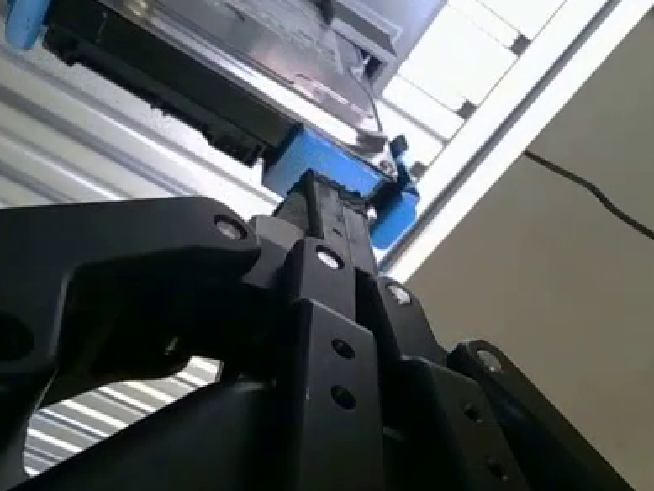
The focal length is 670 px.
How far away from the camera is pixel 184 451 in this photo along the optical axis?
7.5 cm

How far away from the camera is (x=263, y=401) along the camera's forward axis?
3.51 inches

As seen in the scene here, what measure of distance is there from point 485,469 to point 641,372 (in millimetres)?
1713

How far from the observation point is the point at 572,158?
1237mm

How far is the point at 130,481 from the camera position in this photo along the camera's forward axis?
6.8 centimetres

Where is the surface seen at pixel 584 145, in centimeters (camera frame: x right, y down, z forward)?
(46.6, -18.2, 122.2)

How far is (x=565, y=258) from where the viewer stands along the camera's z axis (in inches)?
55.24

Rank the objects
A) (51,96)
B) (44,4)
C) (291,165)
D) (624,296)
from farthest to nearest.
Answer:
(624,296), (51,96), (291,165), (44,4)

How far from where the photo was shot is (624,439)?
69.54 inches

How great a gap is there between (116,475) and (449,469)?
0.040 m

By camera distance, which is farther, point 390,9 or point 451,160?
point 451,160

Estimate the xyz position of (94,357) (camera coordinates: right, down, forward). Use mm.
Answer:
(-34, 16, 97)

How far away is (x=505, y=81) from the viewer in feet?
1.086

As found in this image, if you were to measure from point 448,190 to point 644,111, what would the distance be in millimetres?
979

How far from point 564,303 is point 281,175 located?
141.2cm

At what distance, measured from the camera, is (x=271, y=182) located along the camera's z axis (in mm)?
180

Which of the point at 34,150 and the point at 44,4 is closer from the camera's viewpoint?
the point at 44,4

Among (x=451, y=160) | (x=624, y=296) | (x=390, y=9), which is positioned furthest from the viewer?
(x=624, y=296)

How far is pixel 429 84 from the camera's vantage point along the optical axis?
1.081ft

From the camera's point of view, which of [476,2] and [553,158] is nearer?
[476,2]

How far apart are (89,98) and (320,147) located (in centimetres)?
19.5

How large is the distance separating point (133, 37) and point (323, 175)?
5.7cm

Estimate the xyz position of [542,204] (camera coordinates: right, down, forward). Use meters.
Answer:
(0.422, -0.081, 1.326)
